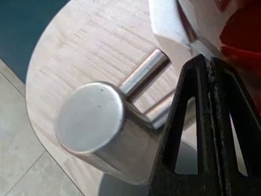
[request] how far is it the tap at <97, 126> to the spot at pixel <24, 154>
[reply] ~138.3 cm
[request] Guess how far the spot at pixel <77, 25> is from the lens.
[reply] ~49.9 cm
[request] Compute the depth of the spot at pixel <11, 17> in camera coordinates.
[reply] ~104.4 cm
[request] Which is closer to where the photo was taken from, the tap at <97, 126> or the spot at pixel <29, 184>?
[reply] The tap at <97, 126>
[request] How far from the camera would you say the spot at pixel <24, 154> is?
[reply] ~142.3 cm
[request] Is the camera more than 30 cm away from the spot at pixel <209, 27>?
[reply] No
